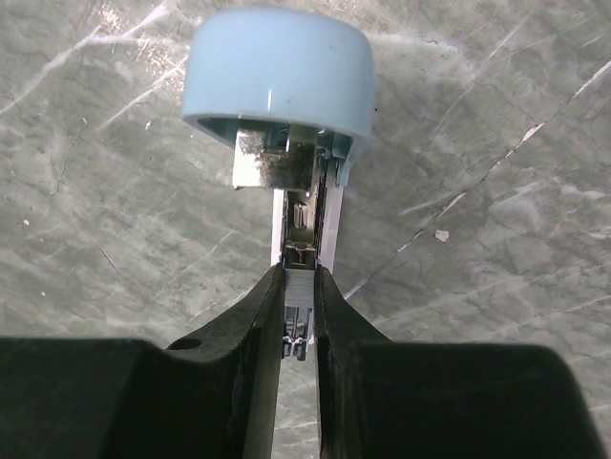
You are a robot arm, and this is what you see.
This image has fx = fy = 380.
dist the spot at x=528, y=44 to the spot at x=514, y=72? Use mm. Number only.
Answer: 10
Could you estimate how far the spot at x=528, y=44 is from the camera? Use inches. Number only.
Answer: 5.6
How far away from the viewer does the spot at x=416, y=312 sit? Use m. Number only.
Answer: 0.195
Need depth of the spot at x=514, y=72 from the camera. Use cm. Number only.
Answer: 14.6
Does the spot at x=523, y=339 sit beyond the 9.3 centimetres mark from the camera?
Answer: Yes
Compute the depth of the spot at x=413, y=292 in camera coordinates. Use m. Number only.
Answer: 0.190
